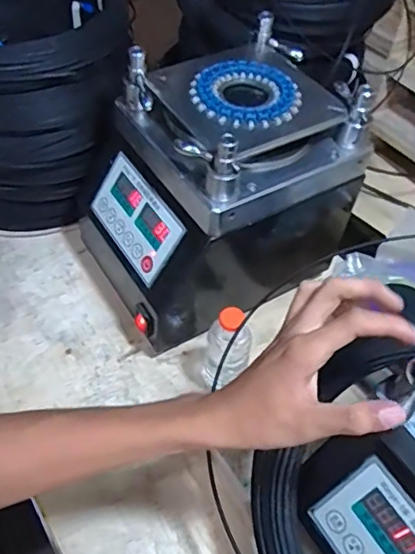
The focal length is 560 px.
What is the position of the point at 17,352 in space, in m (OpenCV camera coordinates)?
(-0.243, 0.097, 0.698)

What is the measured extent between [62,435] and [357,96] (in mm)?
443

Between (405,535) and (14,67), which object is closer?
(405,535)

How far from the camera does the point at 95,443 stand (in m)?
0.408

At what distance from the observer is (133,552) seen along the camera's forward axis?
0.560 m

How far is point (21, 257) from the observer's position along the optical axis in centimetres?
80.2

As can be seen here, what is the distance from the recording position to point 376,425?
36.8 centimetres

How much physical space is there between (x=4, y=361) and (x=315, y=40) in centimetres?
66.1

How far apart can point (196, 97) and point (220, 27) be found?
0.366 metres

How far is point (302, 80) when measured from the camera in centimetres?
66.4

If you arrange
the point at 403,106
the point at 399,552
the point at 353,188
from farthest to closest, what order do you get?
the point at 403,106 → the point at 353,188 → the point at 399,552

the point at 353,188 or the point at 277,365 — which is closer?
the point at 277,365

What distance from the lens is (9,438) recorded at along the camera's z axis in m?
0.396

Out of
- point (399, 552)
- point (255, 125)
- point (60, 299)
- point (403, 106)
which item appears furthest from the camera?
point (403, 106)

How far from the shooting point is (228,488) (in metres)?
0.584

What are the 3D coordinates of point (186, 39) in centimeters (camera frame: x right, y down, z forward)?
(-3.7, -39.9, 94.4)

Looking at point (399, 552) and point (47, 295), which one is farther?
point (47, 295)

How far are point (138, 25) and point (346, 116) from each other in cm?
93.8

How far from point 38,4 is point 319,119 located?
0.512 m

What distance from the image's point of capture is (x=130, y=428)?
415 millimetres

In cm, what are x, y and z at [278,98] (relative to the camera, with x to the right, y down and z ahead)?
(7.5, -19.1, 60.6)

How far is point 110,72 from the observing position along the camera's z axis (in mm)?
709

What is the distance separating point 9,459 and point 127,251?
12.61 inches
